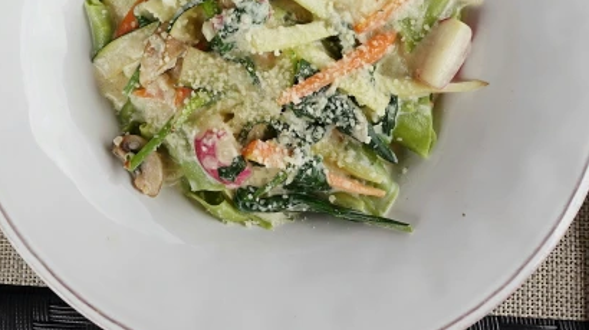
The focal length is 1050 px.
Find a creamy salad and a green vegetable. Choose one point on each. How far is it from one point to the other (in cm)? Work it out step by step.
Creamy salad: at (280, 40), depth ≈ 40.7 cm
Green vegetable: at (309, 205), depth ≈ 42.8 cm
Gap across the image ≈ 6.9 cm
Depth gap = 42.8 - 40.7 = 2.1 cm
Distance = √(gap across the image² + depth gap²) = √(6.9² + 2.1²) = 7.2 cm
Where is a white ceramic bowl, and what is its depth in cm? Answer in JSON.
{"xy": [298, 264], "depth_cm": 41.3}
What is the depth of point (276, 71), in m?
0.415
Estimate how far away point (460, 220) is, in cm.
40.2
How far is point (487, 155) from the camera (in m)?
0.408
